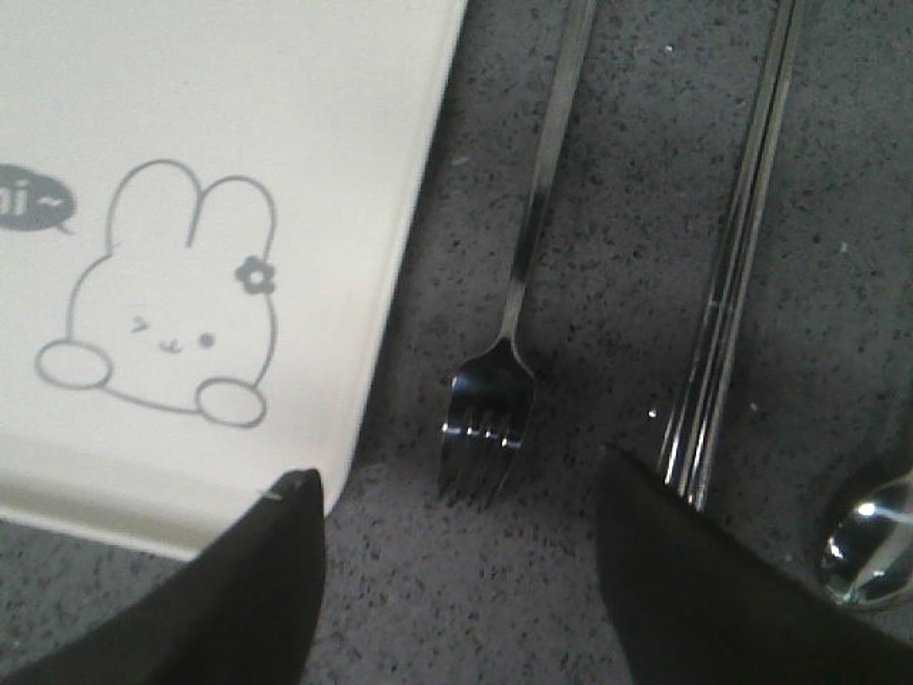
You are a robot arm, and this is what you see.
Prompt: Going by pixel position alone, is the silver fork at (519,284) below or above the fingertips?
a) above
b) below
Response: a

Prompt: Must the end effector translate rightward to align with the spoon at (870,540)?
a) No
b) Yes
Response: b

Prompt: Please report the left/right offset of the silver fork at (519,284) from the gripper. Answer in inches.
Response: 0.7 in right

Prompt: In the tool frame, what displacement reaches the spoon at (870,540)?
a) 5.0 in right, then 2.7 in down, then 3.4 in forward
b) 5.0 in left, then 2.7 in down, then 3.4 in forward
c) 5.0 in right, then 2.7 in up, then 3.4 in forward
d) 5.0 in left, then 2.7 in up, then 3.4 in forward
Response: a

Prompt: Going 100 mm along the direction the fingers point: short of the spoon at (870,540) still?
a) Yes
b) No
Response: b

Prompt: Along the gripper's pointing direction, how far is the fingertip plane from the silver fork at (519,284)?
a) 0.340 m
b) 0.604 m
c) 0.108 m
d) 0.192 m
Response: c

